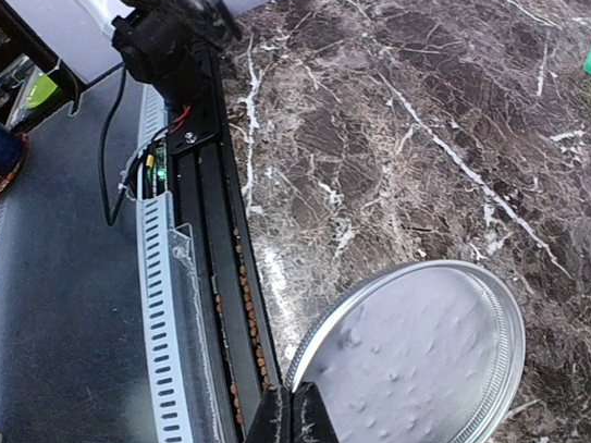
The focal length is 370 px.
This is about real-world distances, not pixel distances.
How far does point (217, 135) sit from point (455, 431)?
1.221 feet

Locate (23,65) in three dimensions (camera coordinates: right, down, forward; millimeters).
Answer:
(-812, -458, 839)

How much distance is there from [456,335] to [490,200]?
21.6 cm

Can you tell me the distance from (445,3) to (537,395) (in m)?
0.45

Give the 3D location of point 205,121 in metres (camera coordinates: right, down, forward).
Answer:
(-0.106, -0.118, 0.420)

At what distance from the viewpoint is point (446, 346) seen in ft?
0.35

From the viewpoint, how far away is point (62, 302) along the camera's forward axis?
1.261 ft

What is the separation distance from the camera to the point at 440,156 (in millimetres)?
316

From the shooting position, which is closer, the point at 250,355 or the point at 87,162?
the point at 250,355

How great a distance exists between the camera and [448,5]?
15.73 inches

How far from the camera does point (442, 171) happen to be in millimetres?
309

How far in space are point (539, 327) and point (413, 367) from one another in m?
0.19

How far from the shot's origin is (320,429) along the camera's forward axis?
0.07 metres

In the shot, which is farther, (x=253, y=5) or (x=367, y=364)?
(x=253, y=5)

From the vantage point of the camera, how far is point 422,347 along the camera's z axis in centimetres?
10.6

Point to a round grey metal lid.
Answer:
(419, 362)

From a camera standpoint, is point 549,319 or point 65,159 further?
point 65,159

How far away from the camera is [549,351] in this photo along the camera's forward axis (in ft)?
0.72
